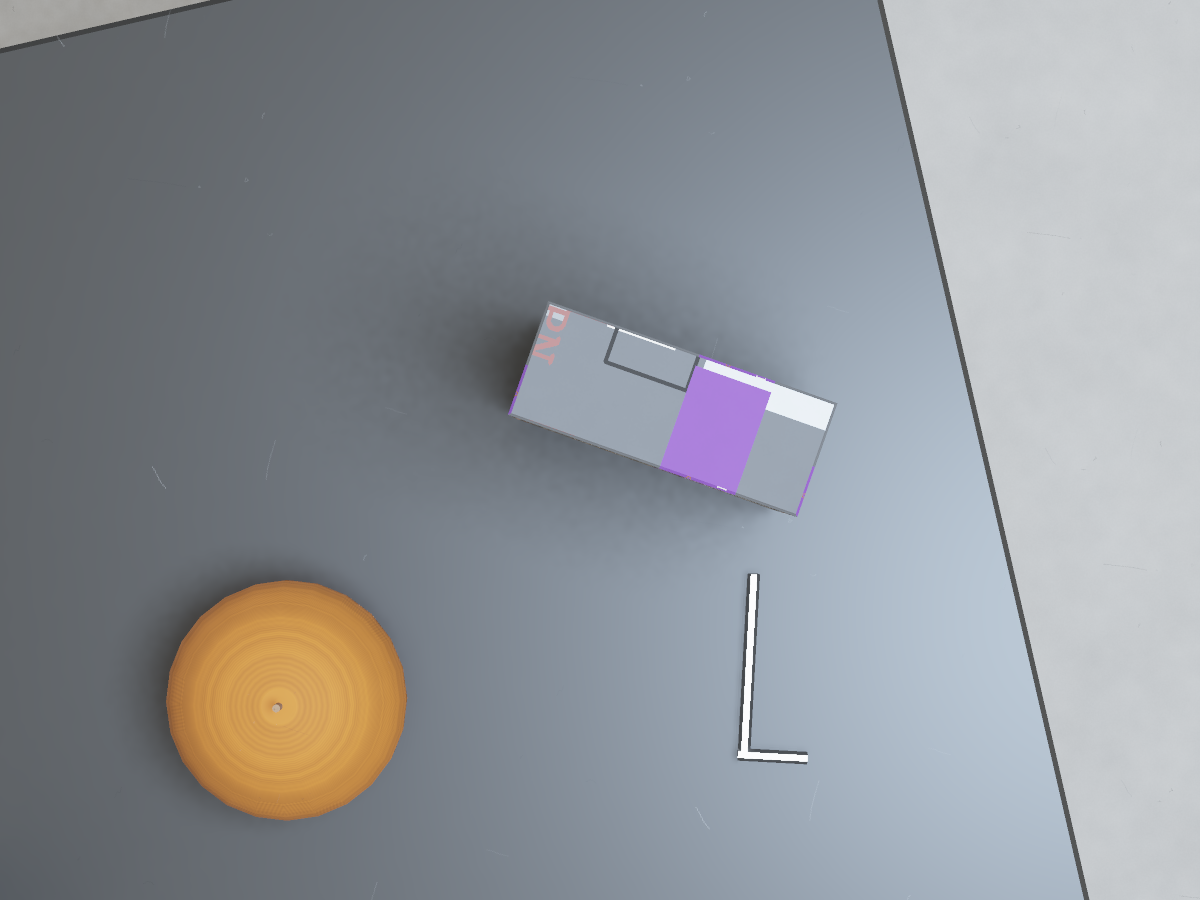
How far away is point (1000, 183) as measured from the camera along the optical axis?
2114 millimetres

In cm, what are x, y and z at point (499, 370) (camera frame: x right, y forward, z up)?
(-3.4, 140.3, 2.7)

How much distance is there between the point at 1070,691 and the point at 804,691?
73.2cm

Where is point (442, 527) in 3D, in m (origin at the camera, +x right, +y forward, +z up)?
(-0.053, 1.403, -0.026)

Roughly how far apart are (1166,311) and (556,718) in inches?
31.08

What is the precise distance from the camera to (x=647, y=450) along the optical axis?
1.24 meters

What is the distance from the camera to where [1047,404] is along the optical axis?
211.4cm

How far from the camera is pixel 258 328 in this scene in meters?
1.40

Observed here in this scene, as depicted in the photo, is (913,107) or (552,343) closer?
(552,343)

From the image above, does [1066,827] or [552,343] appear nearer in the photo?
[552,343]

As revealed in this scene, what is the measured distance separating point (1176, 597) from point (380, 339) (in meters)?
0.81

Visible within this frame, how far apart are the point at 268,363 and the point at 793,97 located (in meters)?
0.20

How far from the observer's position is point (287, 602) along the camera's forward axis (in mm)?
1346

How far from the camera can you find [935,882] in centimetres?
140.3

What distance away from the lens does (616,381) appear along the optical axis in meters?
1.24

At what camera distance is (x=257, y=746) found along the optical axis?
52.46 inches

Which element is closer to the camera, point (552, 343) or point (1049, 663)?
point (552, 343)
